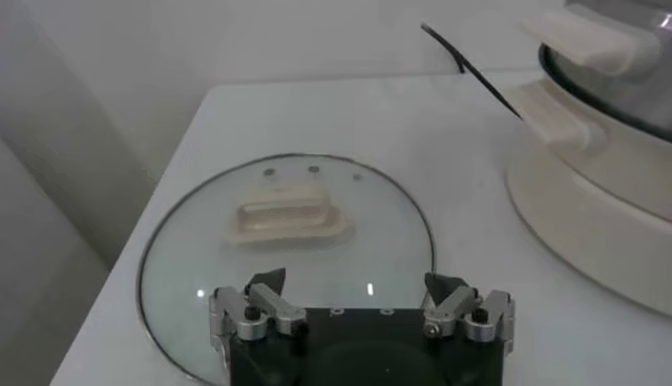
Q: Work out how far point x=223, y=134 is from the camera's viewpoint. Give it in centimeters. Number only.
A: 49.8
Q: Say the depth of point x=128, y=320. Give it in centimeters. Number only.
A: 29.5
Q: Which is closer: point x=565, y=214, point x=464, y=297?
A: point x=464, y=297
